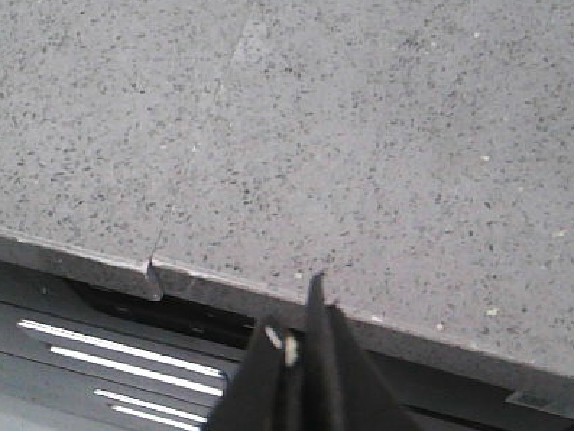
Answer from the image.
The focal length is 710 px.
1. Is the spot at <190, 109> in excess of 20cm from the lens? Return a boolean.
true
2. distance camera the spot at <427, 31>
approximately 35.2cm
3. Determine whether the spot at <409, 0> is positioned farther from the camera than the spot at <385, 246>. Return a boolean.
true
4. Estimate how far the spot at <385, 246> lies from the spot at <20, 70> in the physical scene.
approximately 19.3cm
5. Give me the depth of the spot at <326, 368>.
approximately 9.4cm
